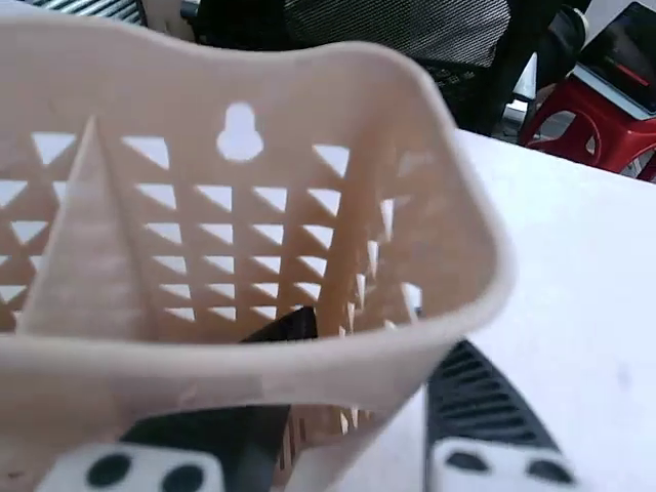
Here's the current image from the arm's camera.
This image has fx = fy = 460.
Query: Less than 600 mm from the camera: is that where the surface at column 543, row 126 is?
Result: no
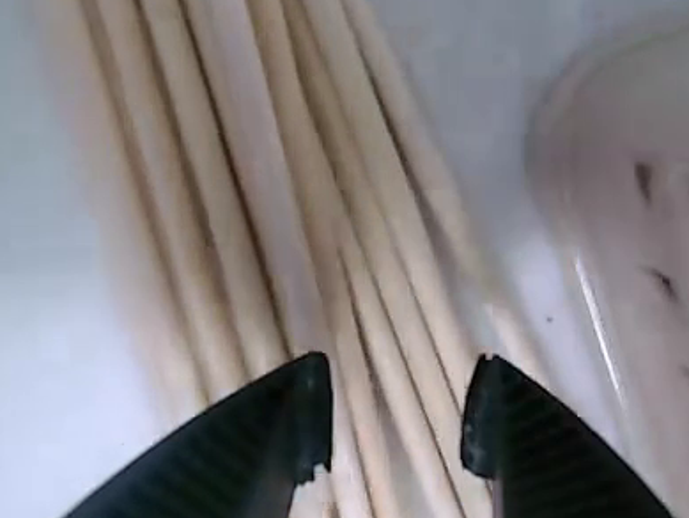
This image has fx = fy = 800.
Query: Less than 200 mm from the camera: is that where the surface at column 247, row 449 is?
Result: yes
